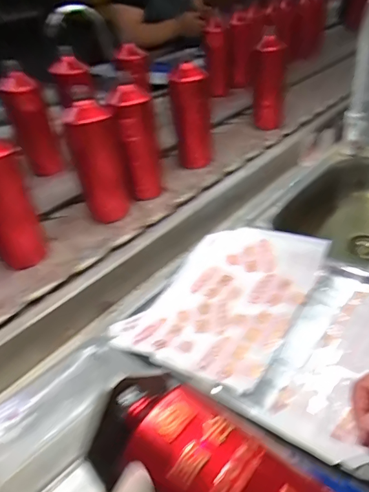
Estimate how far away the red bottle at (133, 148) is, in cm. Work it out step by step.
Edges: (123, 82), (154, 198)
Physical size ≈ 21.7 cm
Apparent size = √((154 - 123)² + (198 - 82)²) = 120 px
Focal length ≈ 410 px
Depth = focal length × physical size / apparent size = 410 × 21.7 / 120 = 74.1 cm
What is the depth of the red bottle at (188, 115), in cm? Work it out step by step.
Edges: (185, 61), (199, 168)
Physical size ≈ 21.7 cm
Apparent size = √((199 - 185)² + (168 - 61)²) = 108 px
Depth = focal length × physical size / apparent size = 410 × 21.7 / 108 = 82.4 cm
